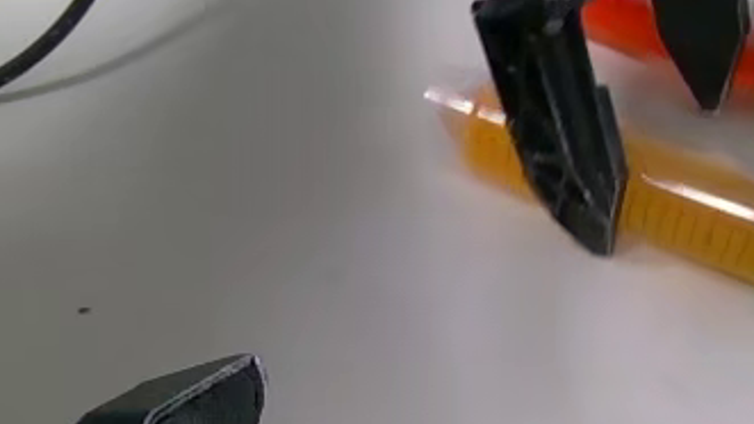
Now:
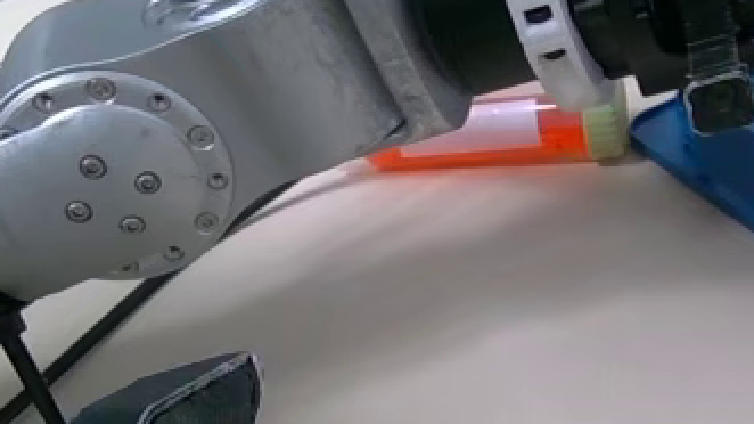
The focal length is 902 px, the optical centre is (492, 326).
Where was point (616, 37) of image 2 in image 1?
moved
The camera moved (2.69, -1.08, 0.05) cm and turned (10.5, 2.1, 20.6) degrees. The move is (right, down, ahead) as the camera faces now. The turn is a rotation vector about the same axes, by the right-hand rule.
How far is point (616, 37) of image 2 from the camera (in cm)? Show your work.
In image 1: it moved, so can't triangulate
Estimated depth ≈ 17.8 cm
